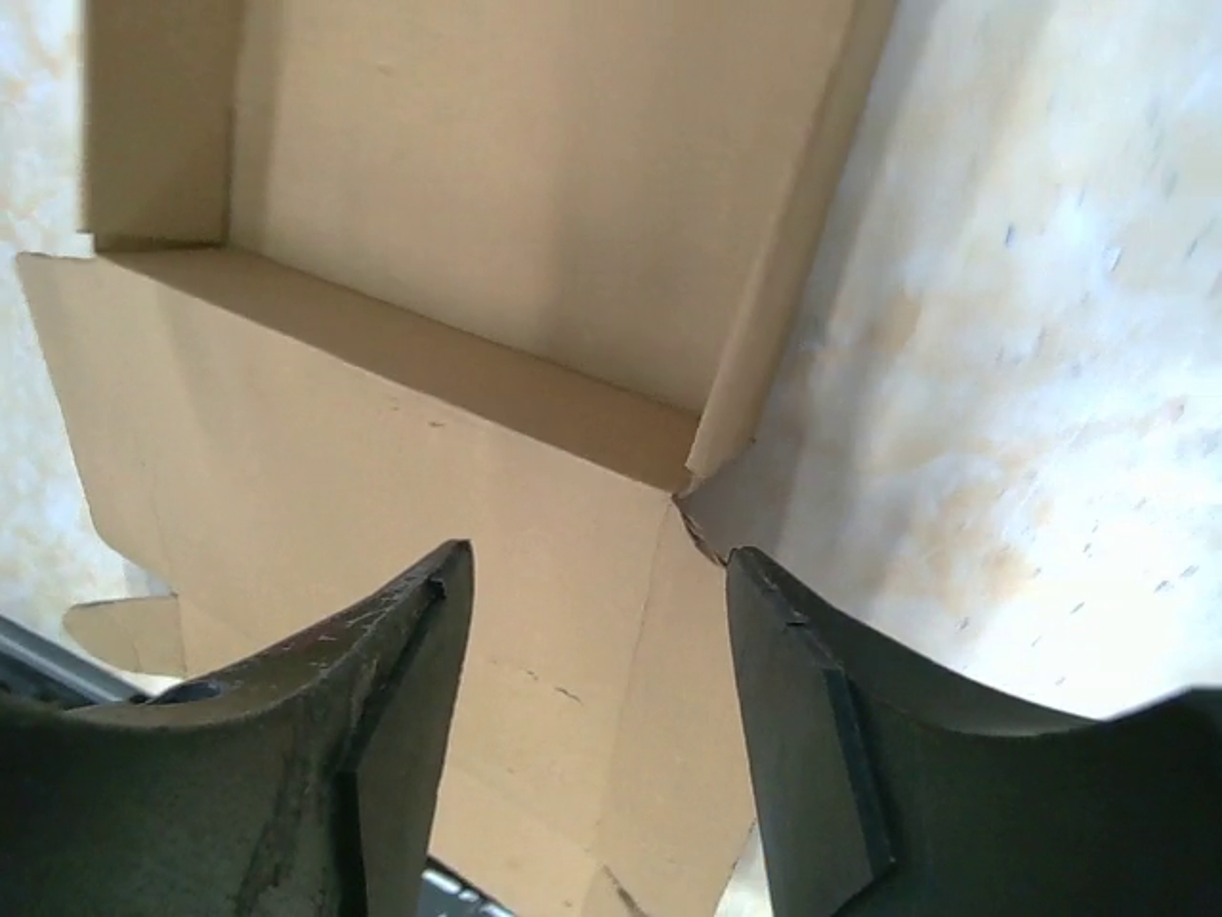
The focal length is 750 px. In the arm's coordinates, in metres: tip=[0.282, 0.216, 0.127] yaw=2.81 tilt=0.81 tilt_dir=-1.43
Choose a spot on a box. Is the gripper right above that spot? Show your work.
Box: at (545, 205)
Going straight down, the gripper lands at: (694, 503)
Gap right in the picture: about -0.076 m
Gap up in the picture: about 0.091 m
Picture right, in the arm's axes = (cos(yaw), sin(yaw)) = (cos(2.81), sin(2.81)) = (-0.946, 0.326)
Picture up, in the arm's axes = (-sin(yaw), cos(yaw)) = (-0.326, -0.946)
Move = gap right * picture right + gap up * picture up = -0.076 * (-0.946, 0.326) + 0.091 * (-0.326, -0.946) = (0.042, -0.111) m
Goal = tip + move = (0.282, 0.216) + (0.042, -0.111) = (0.324, 0.105) m
Distance to move = sqrt(0.042^2 + (-0.111)^2) = 0.119 m
Lined up (within 0.02 m)? 0.119 >= 0.02, so no
